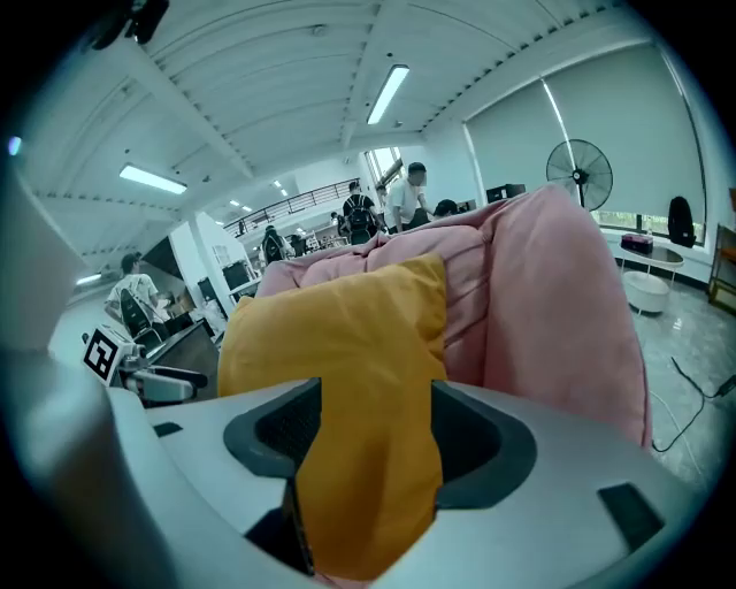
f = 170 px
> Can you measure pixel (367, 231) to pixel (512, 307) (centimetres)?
263.9 cm.
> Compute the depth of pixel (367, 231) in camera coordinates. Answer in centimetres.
259.2 cm.
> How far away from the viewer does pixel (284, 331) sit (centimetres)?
19.0 cm.
